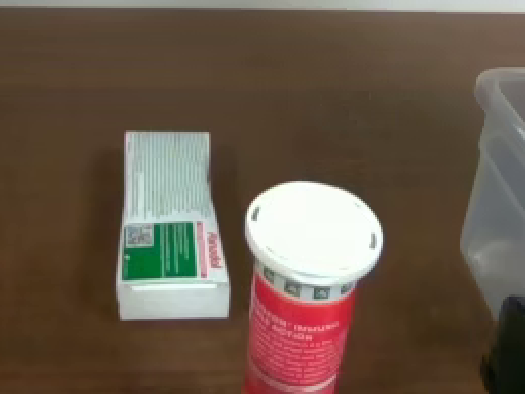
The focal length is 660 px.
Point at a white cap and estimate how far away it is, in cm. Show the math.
Location: (313, 230)
Edges: (253, 203), (373, 263)
Span in the image = √((373 - 253)² + (263 - 203)²) = 134 px
Actual span ≈ 3.2 cm
Depth = focal length · actual span / span in the image = 660 · 3.2 / 134 = 15.8 cm
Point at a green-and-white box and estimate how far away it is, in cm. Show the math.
Location: (173, 281)
Edges: (122, 226), (215, 226)
Span in the image = 215 - 122 = 93 px
Actual span ≈ 4.5 cm
Depth = focal length · actual span / span in the image = 660 · 4.5 / 93 = 31.9 cm
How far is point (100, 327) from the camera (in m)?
0.305
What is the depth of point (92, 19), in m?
0.602
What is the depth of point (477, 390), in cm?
27.8
